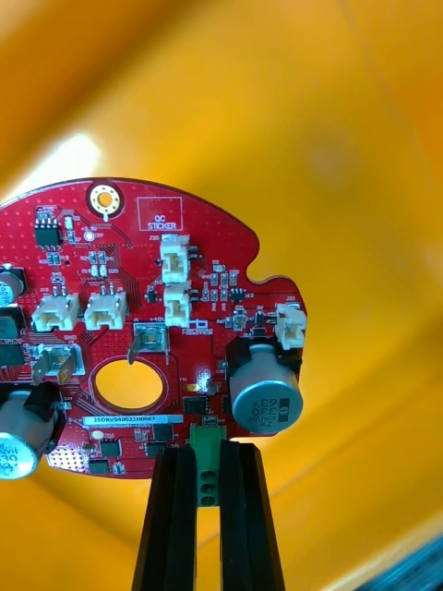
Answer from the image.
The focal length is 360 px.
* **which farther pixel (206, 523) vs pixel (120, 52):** pixel (206, 523)
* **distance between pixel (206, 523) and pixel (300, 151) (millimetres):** 256
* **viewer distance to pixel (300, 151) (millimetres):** 180
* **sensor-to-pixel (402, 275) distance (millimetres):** 211
